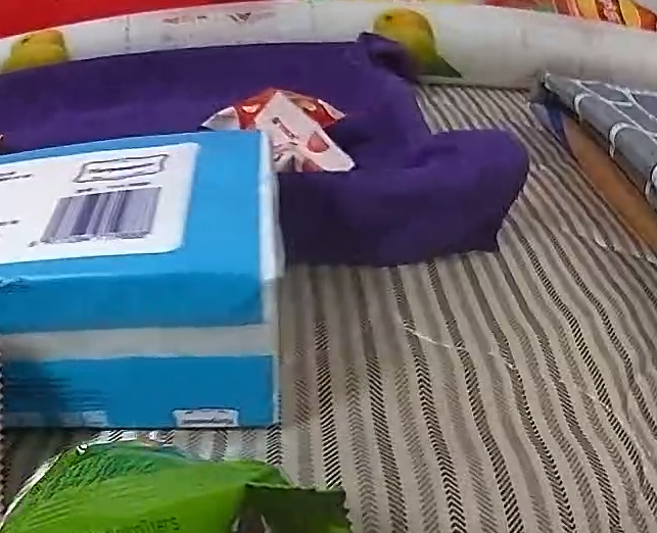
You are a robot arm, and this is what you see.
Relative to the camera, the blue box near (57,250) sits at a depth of 5.9 in.
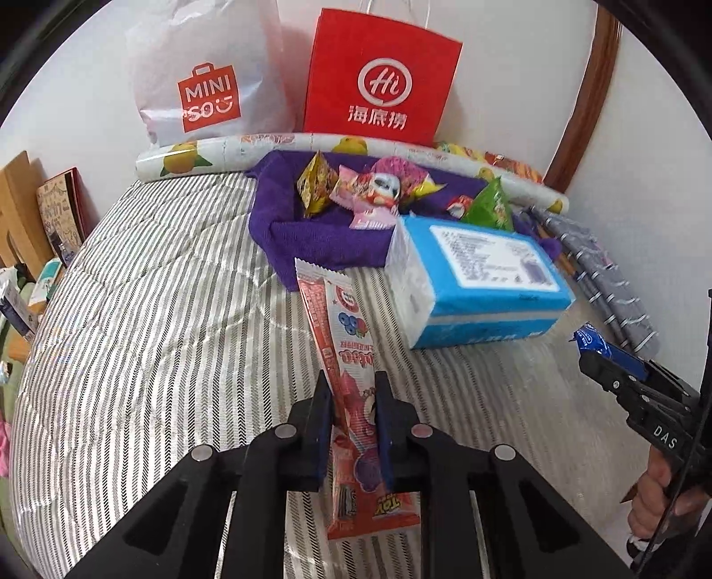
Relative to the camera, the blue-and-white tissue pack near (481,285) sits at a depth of 6.4 in.
